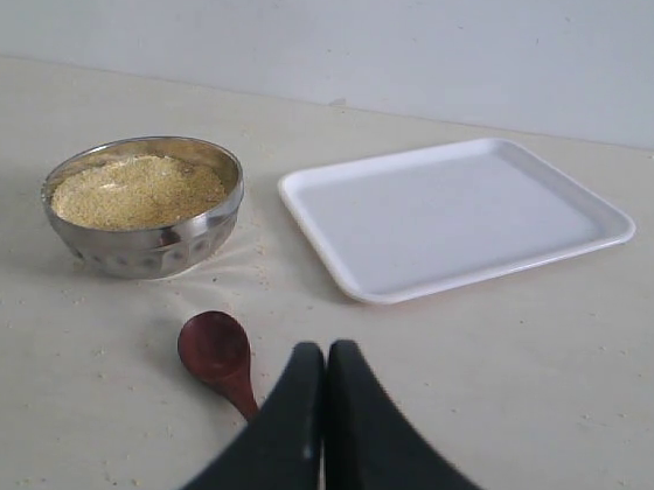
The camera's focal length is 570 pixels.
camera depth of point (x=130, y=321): 15.3 in.
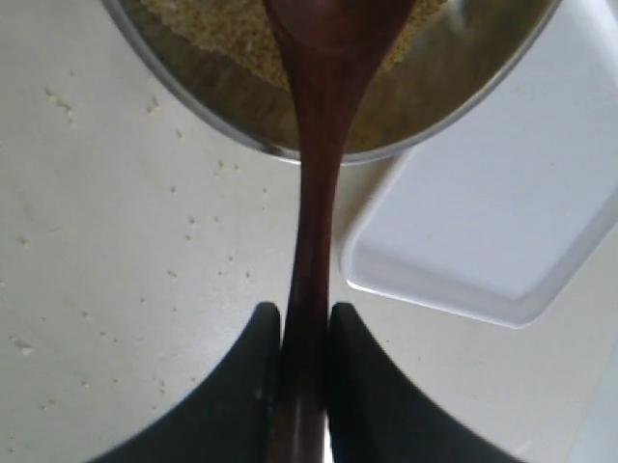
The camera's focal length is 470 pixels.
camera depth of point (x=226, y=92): 4.8 in.
